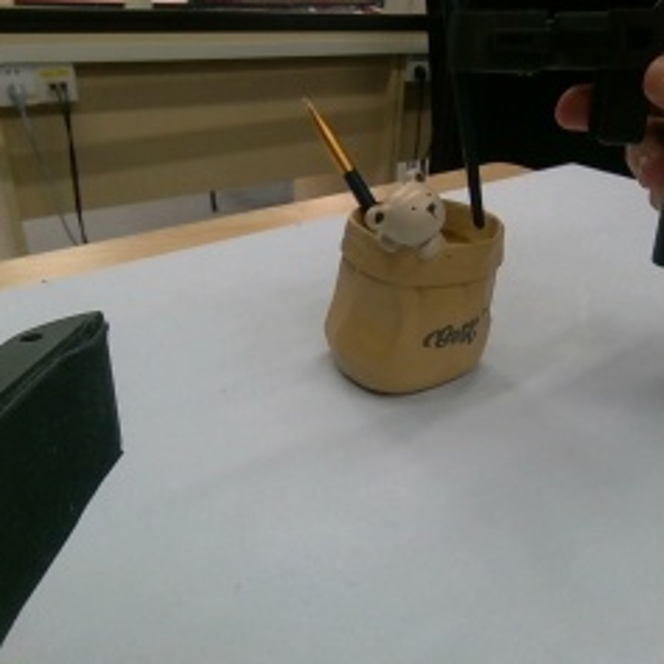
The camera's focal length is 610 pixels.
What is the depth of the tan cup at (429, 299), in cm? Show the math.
Actual size ≈ 7.3 cm
Edges: (338, 283), (487, 309)
Size in pixels = √((487 - 338)² + (309 - 283)²) = 151 px
Depth = focal length · actual size / size in pixels = 610 · 7.3 / 151 = 29.5 cm
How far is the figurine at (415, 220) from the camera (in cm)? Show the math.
Actual size ≈ 3.0 cm
Edges: (382, 245), (441, 202)
Size in pixels = √((441 - 382)² + (245 - 202)²) = 73 px
Depth = focal length · actual size / size in pixels = 610 · 3.0 / 73 = 25.1 cm
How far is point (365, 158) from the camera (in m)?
2.002
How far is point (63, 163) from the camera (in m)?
1.476
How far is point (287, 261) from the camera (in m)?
0.438
